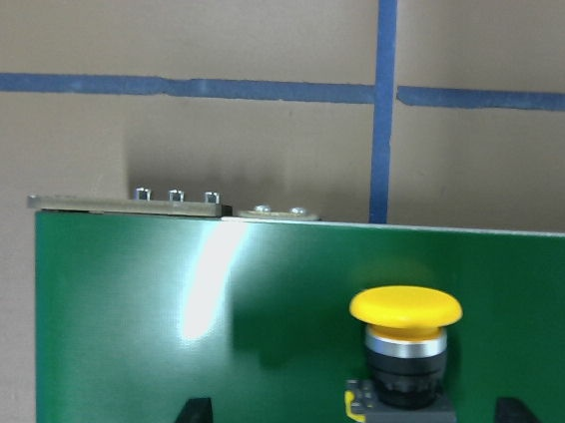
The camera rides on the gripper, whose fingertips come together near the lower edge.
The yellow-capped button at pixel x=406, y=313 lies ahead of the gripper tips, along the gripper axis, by 1.9 centimeters.
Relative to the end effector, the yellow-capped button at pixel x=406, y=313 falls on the right.
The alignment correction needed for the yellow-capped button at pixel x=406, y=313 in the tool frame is 2.0 centimeters to the right and 2.8 centimeters up.
